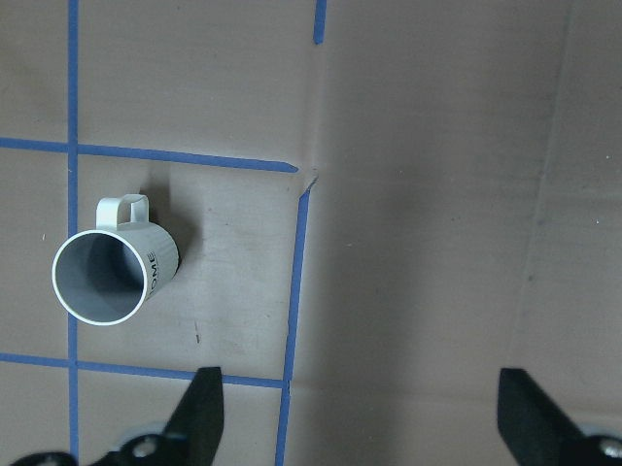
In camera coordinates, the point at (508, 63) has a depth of 43.5 centimeters.
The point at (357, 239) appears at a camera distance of 47.0 centimeters.
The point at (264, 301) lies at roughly 48.4 centimeters from the camera.
